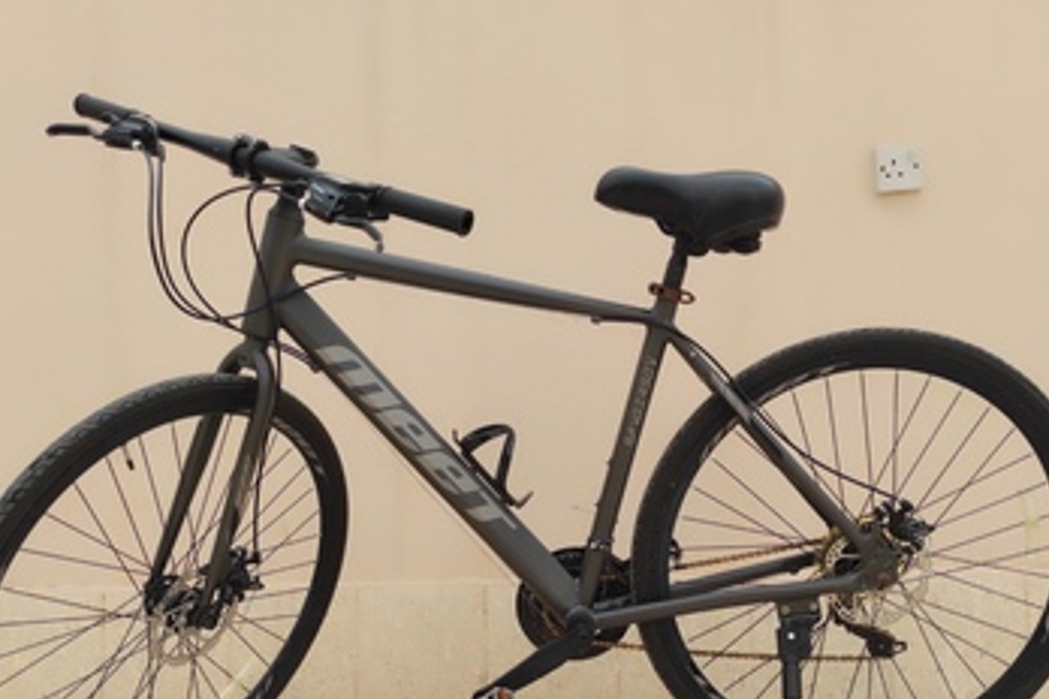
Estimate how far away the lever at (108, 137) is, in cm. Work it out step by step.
Edge pixels: (46, 126), (163, 147)
Physical size ≈ 16.2 cm
Apparent size = √((163 - 46)² + (147 - 126)²) = 119 px
Focal length ≈ 1000 px
Distance = focal length × physical size / apparent size = 1000 × 16.2 / 119 = 136.1 cm
